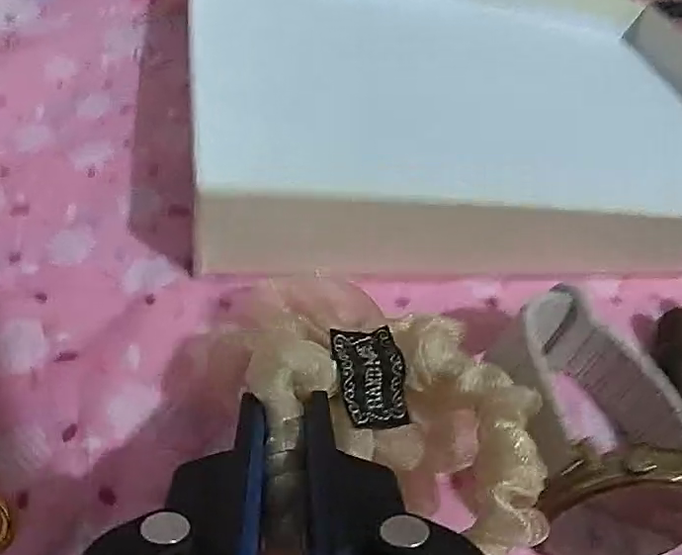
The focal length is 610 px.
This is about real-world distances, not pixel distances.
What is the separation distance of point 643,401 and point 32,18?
30.2 cm

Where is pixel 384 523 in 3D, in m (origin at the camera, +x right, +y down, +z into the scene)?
(0.007, 0.034, 0.080)

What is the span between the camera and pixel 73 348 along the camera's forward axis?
14.6 centimetres

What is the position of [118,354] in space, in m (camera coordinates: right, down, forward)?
(-0.057, 0.020, 0.148)

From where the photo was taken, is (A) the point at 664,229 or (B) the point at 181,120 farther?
(B) the point at 181,120

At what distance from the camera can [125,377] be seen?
144 millimetres

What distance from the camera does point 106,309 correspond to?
157 mm

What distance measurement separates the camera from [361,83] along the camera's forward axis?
264 millimetres

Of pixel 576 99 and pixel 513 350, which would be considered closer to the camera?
pixel 513 350

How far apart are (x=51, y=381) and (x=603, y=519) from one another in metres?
0.135

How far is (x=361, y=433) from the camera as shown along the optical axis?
12.3 centimetres

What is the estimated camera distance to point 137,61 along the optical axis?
245mm

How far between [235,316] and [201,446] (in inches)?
1.61

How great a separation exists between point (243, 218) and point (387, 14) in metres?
0.225

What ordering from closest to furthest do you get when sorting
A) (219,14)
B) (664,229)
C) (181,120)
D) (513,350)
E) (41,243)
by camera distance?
(513,350)
(41,243)
(664,229)
(181,120)
(219,14)

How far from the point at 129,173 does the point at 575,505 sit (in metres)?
0.167

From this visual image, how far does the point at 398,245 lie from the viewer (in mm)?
171

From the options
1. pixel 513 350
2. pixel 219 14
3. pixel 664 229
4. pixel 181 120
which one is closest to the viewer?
pixel 513 350

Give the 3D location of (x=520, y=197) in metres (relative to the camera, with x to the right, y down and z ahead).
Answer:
(0.070, -0.031, 0.229)

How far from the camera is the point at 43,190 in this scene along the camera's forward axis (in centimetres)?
18.1

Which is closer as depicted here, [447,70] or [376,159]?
[376,159]

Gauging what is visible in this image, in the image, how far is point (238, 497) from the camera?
84mm

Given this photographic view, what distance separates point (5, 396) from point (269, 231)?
80 millimetres
